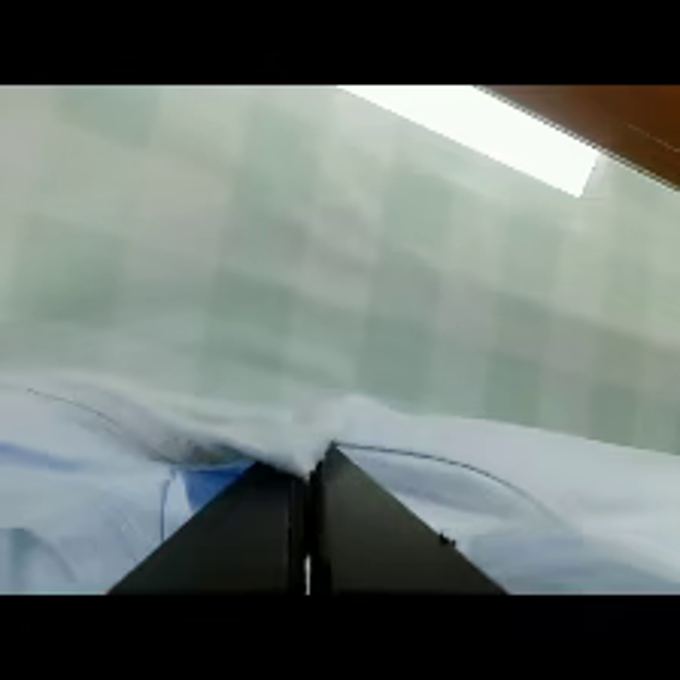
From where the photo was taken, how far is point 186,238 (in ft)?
1.005

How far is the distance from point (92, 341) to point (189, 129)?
0.326ft

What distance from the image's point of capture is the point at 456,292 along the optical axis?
37.3 cm

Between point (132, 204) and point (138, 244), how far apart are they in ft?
0.053

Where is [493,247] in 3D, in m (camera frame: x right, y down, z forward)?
(0.093, -0.055, 0.385)

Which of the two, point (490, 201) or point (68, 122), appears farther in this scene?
point (490, 201)

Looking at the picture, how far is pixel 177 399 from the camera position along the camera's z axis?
301mm

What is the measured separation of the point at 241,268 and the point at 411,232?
93mm

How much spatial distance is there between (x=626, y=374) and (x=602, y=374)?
2.0cm

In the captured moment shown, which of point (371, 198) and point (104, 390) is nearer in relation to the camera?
point (104, 390)

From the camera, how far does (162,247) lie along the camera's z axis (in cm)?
30.1

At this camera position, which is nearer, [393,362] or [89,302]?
[89,302]

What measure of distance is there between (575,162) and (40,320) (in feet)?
1.000

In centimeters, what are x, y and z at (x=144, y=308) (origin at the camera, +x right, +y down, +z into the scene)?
(-7.0, -1.8, 29.6)

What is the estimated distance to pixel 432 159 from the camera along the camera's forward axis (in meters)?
0.369

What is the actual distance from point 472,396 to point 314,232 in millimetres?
119

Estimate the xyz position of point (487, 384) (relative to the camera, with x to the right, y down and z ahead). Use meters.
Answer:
(0.089, 0.017, 0.380)

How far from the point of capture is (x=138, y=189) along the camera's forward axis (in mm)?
297

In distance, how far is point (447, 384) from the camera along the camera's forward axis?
1.207ft

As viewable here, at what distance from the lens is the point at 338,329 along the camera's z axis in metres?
0.339

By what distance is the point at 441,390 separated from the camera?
366mm
